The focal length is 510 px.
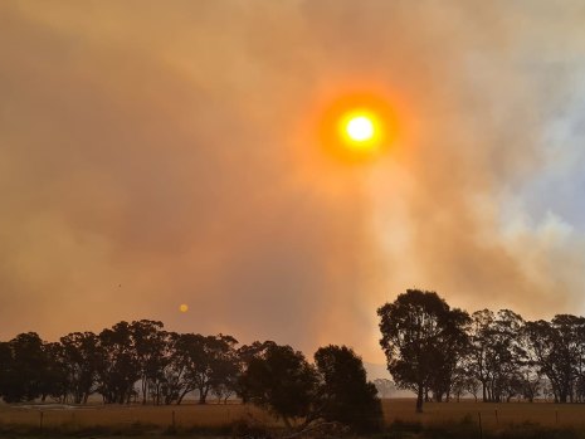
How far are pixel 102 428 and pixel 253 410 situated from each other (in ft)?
91.1

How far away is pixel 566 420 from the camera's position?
1894 inches

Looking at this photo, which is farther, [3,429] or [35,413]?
[35,413]

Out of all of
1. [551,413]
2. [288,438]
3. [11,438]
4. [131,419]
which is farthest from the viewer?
[551,413]

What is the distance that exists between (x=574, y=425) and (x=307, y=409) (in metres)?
20.6

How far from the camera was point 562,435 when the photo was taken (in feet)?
112

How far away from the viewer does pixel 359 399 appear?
138 feet

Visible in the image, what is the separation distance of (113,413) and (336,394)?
37400mm

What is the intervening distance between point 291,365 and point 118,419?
802 inches

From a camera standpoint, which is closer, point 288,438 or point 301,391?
point 288,438

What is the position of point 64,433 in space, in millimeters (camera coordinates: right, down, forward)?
(-18383, 17606, 41345)

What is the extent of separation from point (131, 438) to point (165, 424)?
7.68 meters

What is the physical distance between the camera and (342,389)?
1669 inches

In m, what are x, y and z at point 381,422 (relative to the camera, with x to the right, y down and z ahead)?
(7.39, 17.04, 41.86)

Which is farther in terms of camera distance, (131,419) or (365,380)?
(131,419)

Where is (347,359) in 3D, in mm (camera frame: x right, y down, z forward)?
(4826, 12468, 44122)

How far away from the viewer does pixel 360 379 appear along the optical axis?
1699 inches

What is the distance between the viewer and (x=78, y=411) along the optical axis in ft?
240

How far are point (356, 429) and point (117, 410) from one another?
50872mm

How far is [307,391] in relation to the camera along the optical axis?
43.0 m

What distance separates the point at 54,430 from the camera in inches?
1644

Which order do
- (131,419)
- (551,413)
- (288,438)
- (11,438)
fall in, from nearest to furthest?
(288,438) → (11,438) → (131,419) → (551,413)

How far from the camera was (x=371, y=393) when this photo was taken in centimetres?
4320
